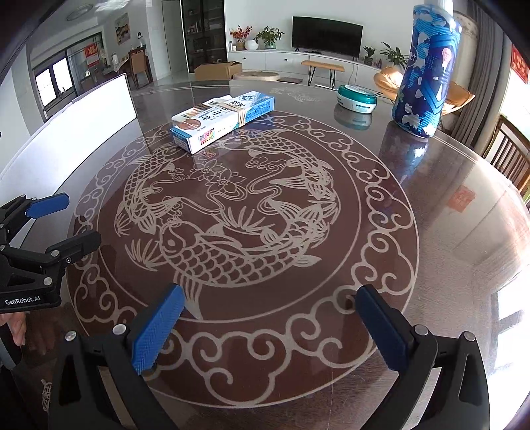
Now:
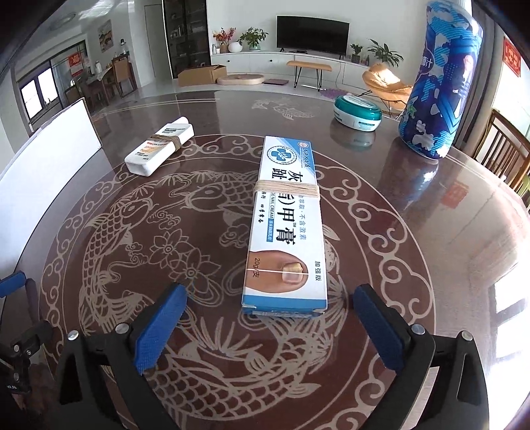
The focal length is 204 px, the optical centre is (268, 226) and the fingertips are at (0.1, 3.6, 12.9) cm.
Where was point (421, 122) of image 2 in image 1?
[408, 105]
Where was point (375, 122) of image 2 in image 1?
[370, 106]
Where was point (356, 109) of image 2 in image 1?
[355, 95]
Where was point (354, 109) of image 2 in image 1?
[353, 95]
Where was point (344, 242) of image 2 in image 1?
[337, 171]
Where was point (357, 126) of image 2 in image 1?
[355, 108]
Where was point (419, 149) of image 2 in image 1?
[408, 127]
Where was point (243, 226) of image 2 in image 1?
[264, 157]
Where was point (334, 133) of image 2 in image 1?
[337, 114]
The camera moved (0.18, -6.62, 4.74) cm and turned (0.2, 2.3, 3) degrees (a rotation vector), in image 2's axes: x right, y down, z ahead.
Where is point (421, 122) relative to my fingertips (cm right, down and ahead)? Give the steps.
In image 1: (408, 105)
Lens distortion: significant, but it mostly cancels in the depth
Corrected for the turn = (408, 105) rotated by (-0.2, -2.3, -3) degrees = (390, 102)
Shift in x = 390 - 421 = -31 px
Pixels from centre = 390 - 268 = 122 px
Depth = (focal length × move right - pixels from centre × move ahead) / shift = (204 × 0.18 - 122 × 4.74) / (-31) = (36.72 - 578.28) / (-31) = -541.56 / (-31) = 17.5 cm
Right of the camera ≈ 19.0 cm
Down from the camera ≈ -12.9 cm
From the fingertips = (right, down, depth) - fingertips = (19.0, -12.9, 17.5) - (0.1, 3.6, 12.9) = (18.9, -16.5, 4.6) cm
If I closed now, would that point be between the fingertips? no
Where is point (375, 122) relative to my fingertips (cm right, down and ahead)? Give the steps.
In image 1: (370, 106)
Lens distortion: too large to triangulate
Estimated depth ≈ 22.5 cm
Right of the camera ≈ 14.6 cm
Down from the camera ≈ -14.2 cm
From the fingertips = (right, down, depth) - fingertips = (14.6, -14.2, 22.5) - (0.1, 3.6, 12.9) = (14.5, -17.8, 9.6) cm
If I closed now, would that point be between the fingertips? no
